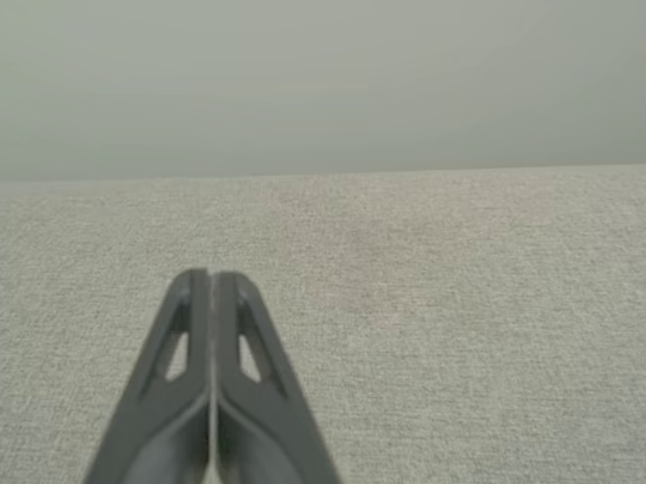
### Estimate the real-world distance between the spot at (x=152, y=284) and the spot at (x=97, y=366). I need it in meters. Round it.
0.06 meters

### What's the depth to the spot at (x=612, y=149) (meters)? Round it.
0.68 meters

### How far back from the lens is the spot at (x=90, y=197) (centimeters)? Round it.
44 centimeters

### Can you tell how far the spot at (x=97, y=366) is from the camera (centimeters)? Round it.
29 centimeters

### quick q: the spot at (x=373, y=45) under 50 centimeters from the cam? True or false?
False

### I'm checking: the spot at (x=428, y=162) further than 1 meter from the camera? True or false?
False

